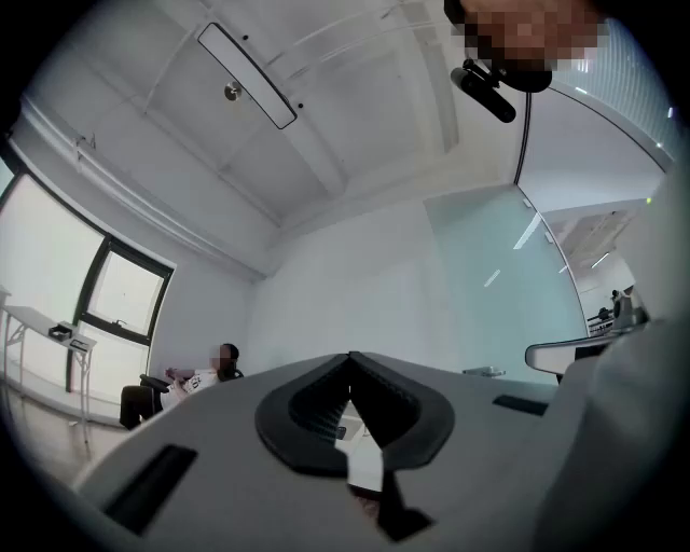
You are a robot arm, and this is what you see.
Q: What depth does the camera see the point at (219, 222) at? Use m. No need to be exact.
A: ~1.8 m
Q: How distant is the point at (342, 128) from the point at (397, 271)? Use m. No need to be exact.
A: ~1.9 m
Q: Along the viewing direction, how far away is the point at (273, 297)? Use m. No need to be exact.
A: ~1.9 m
